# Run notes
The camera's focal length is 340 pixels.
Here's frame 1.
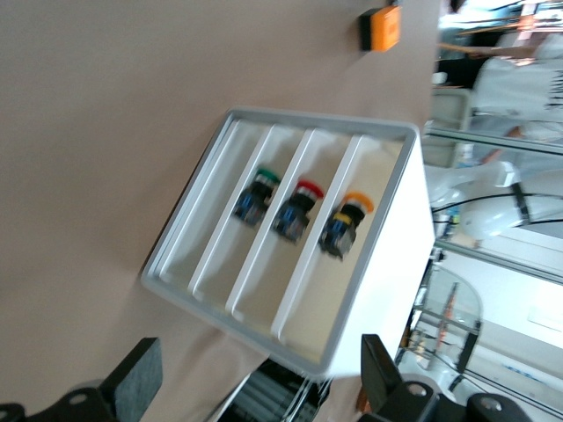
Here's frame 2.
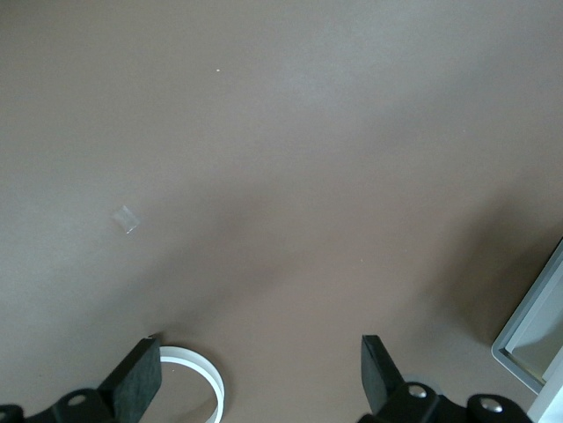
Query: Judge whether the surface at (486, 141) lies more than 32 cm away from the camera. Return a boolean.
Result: True
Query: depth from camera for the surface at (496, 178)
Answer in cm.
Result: 46.3 cm
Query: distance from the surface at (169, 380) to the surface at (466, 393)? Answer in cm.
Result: 46.0 cm
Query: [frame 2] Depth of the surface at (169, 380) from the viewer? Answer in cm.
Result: 48.1 cm
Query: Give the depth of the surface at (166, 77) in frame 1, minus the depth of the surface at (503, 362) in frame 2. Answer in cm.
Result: -6.6 cm
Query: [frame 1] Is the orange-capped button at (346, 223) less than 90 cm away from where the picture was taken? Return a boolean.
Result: True
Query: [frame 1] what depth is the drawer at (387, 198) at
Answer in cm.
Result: 35.1 cm
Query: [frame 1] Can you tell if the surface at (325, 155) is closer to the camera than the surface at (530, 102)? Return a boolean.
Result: True
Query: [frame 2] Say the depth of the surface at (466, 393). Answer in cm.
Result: 53.9 cm
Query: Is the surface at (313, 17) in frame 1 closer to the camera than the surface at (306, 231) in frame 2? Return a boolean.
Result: False
